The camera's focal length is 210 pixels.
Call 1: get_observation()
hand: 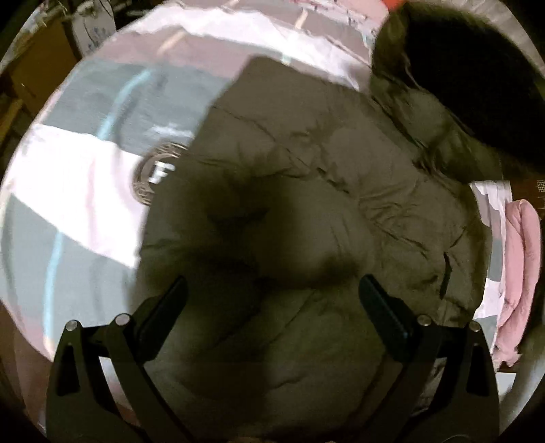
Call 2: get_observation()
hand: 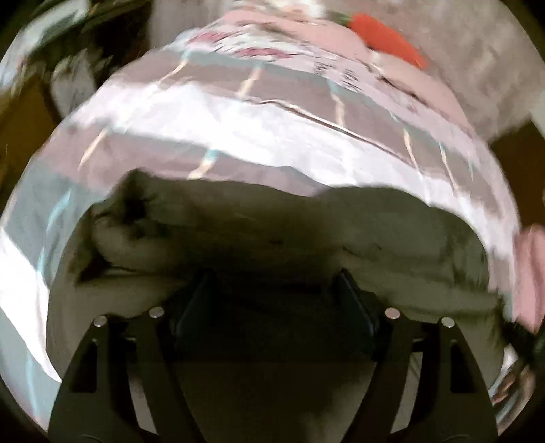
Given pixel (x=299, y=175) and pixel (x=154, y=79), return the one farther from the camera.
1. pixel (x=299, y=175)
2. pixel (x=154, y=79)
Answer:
2
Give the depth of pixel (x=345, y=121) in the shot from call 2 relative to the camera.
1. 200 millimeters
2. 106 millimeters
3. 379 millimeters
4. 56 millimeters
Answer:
3
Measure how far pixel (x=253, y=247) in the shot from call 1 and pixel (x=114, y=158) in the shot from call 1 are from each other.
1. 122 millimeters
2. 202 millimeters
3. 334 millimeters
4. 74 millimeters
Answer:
2
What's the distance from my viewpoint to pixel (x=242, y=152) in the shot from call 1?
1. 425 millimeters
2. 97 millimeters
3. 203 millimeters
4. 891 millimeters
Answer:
3
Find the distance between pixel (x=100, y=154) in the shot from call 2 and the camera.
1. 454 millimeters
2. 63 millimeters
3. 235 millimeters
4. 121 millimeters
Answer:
3
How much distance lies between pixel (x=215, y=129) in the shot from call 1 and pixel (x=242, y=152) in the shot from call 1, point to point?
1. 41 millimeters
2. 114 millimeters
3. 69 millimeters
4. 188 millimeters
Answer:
1
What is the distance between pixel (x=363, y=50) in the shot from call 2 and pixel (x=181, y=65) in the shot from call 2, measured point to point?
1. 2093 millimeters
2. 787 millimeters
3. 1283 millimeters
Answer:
2
